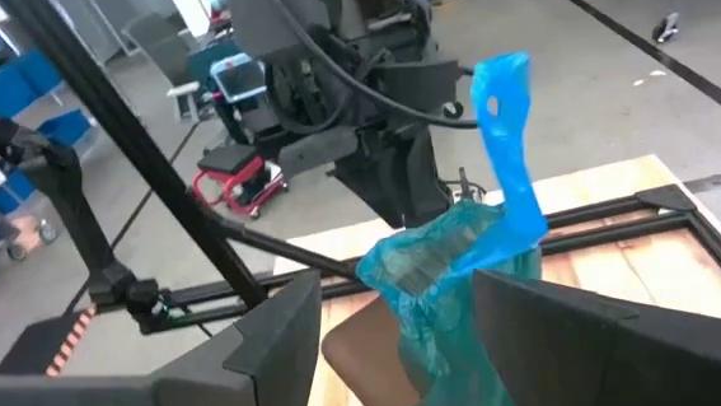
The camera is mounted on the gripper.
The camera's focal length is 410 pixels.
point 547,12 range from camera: 3.44 metres
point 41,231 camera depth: 2.97 metres
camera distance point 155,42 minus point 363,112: 2.32 metres
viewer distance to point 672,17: 2.55 metres
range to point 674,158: 1.80 metres
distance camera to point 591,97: 2.34 metres
